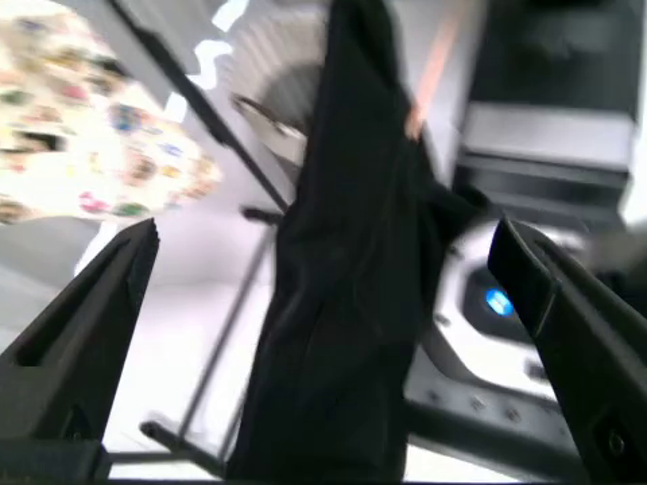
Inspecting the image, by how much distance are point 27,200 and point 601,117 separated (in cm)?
73.8

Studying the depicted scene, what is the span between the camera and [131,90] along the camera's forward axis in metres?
0.571

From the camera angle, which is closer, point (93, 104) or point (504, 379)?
point (504, 379)

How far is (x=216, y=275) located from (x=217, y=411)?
0.410m

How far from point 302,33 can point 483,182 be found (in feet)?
2.980

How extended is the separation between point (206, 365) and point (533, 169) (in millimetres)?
1080

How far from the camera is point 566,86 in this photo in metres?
0.419

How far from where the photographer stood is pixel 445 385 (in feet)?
1.170

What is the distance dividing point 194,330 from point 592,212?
1.135 meters

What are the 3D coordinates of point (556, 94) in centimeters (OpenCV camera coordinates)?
(21.4, -13.6, 41.7)

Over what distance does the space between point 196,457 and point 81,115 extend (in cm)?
89.8

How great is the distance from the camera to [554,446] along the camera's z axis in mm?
325

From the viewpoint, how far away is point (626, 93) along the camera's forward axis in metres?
0.408

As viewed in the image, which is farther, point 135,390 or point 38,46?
point 135,390

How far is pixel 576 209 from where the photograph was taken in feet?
1.335

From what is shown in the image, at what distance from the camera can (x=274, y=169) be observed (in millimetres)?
1170

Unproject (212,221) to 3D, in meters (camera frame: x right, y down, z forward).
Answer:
(-0.377, -0.068, 1.454)

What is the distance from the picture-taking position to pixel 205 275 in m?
1.372

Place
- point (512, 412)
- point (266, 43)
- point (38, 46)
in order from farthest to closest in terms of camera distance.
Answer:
point (266, 43) > point (38, 46) > point (512, 412)

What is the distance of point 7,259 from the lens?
127.4cm

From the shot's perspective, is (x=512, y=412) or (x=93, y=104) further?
(x=93, y=104)

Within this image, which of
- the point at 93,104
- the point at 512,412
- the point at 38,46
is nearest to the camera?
the point at 512,412

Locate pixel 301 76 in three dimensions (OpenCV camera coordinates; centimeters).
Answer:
(-6.6, -49.0, 128.5)
